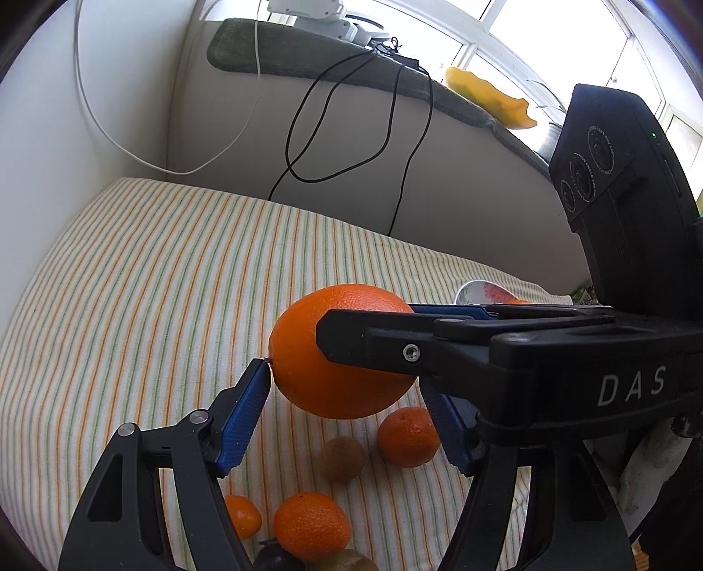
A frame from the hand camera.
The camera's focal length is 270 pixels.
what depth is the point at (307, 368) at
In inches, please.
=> 4.1 inches
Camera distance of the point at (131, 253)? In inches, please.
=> 6.3 inches
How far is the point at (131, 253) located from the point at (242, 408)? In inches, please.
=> 6.8 inches
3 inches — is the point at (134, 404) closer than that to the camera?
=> Nope
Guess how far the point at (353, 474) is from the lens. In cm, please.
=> 12.0 centimetres
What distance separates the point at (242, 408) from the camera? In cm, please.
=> 7.9 centimetres
